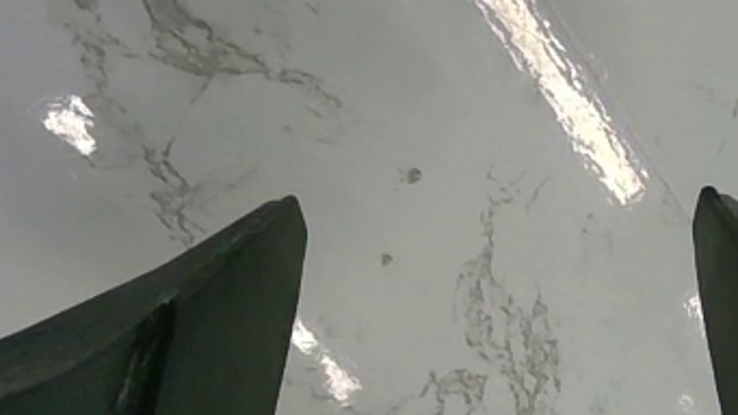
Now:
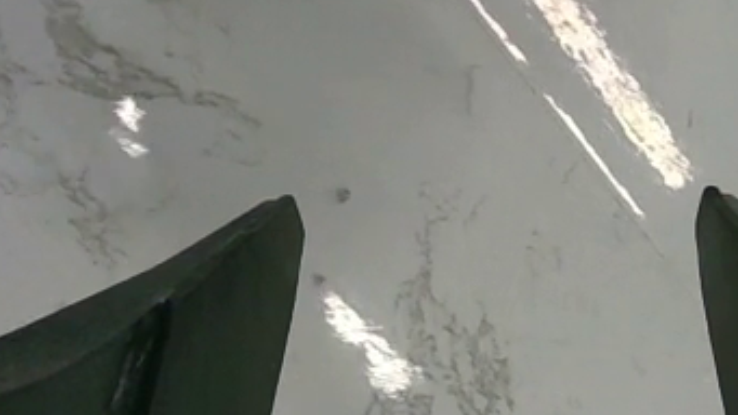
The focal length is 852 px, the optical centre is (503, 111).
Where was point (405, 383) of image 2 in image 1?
[461, 363]
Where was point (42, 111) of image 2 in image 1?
[131, 84]
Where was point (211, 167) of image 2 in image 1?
[291, 144]
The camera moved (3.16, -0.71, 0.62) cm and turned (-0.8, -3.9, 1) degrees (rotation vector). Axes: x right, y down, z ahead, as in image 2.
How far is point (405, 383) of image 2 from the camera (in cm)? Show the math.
In image 1: (461, 363)
Lens distortion: small
Without the rotation = (461, 363) rotated by (0.8, 3.9, -1) degrees = (523, 350)
Parallax in x = 523 - 405 = 118 px
Pixels from centre = 523 - 503 = 20 px
Depth = (focal length * move right - pixels from centre * move ahead) / parallax = (852 * 3.16 - 20 * 0.62) / 118 = (2692.32 - 12.4) / 118 = 2679.92 / 118 = 22.7 cm
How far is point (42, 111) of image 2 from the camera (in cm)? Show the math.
In image 1: (131, 84)
Lens distortion: small
Without the rotation = (131, 84) rotated by (0.8, 3.9, -1) degrees = (197, 79)
Parallax in x = 197 - 42 = 155 px
Pixels from centre = 197 - 503 = -306 px
Depth = (focal length * move right - pixels from centre * move ahead) / parallax = (852 * 3.16 - (-306) * 0.62) / 155 = (2692.32 - (-189.72)) / 155 = 2882.04 / 155 = 18.6 cm
